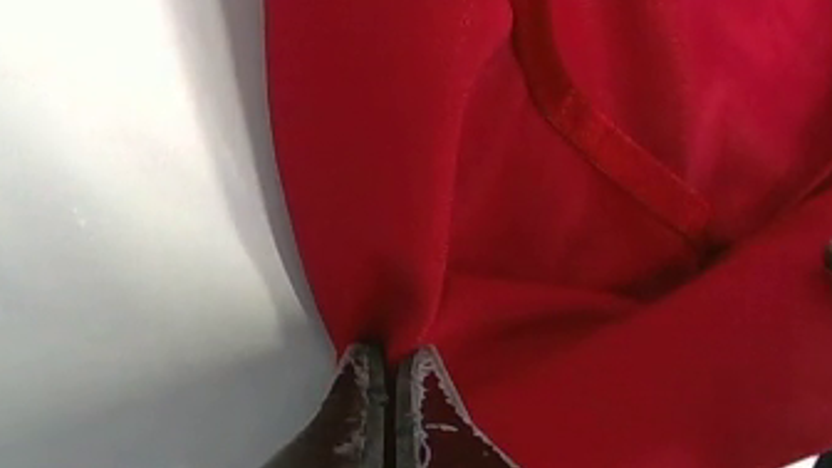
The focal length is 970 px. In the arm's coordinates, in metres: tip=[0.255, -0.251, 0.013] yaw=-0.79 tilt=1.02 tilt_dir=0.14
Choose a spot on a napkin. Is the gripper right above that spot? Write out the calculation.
Napkin: at (593, 23)
Where the gripper would land: (354, 358)
Error right in the image ≈ 0.060 m
Error up in the image ≈ 0.056 m
Image right, in the arm's axes = (cos(yaw), sin(yaw)) = (cos(-0.79), sin(-0.79)) = (0.704, -0.710)
Image up, in the arm's axes = (-sin(yaw), cos(yaw)) = (0.710, 0.704)
Move = error right × image right + error up × image up = 0.060 × (0.704, -0.710) + 0.056 × (0.710, 0.704) = (0.082, -0.003) m
Goal = tip + move = (0.255, -0.251) + (0.082, -0.003) = (0.337, -0.254) m
Distance to move = √(0.082² + (-0.003)²) = 0.082 m
Lined up (within 0.02 m)? 0.082 ≥ 0.02, so no
